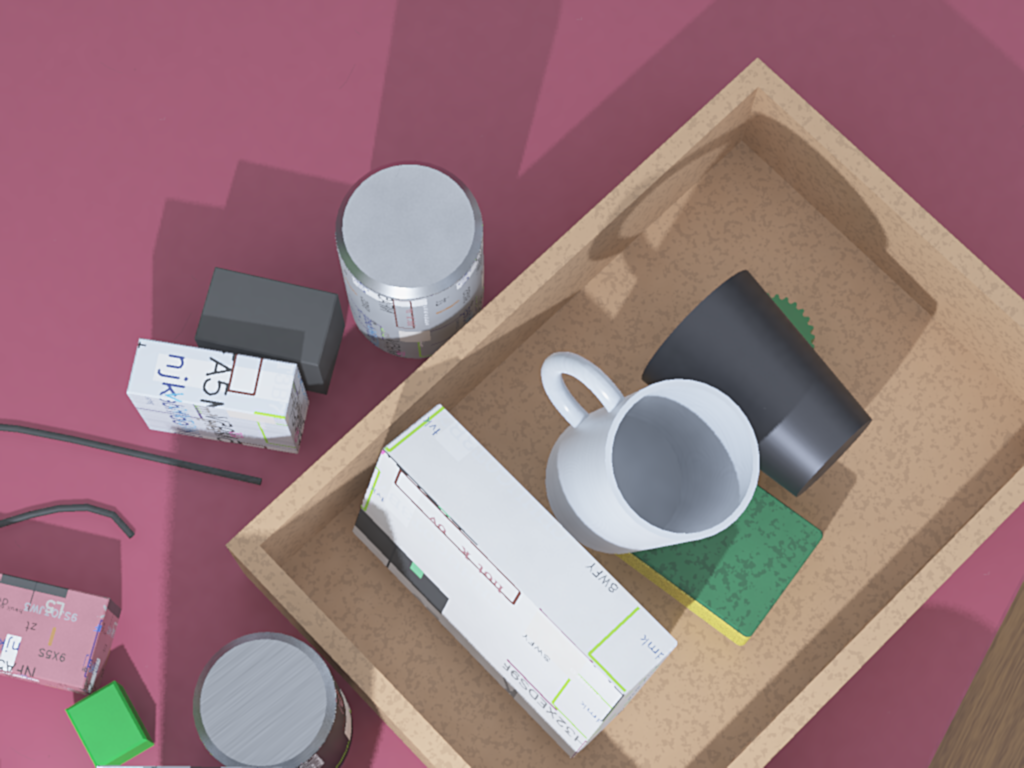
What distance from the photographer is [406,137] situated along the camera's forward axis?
1.113 m

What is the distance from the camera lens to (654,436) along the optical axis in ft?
3.326

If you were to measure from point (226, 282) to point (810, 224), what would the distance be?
326 mm

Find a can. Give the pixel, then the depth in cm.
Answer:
[271, 706], 90.2 cm

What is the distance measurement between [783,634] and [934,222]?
9.03 inches

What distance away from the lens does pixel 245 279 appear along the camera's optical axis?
102.9 centimetres

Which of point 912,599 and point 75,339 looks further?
point 75,339

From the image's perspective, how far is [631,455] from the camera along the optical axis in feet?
3.312

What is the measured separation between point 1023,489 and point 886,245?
0.160 m

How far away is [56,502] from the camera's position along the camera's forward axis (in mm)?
1052

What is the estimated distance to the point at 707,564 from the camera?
1.008 meters

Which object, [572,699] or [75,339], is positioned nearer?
[572,699]

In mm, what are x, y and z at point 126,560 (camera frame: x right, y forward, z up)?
(-205, 1044, -94)

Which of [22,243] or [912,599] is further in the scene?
[22,243]

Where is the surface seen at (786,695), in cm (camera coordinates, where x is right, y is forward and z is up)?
(14.3, 102.4, -16.2)

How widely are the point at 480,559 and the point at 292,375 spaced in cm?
14.2

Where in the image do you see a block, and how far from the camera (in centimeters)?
[109, 726], 99.4 centimeters

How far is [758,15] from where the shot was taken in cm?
113.7

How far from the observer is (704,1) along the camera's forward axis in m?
1.139
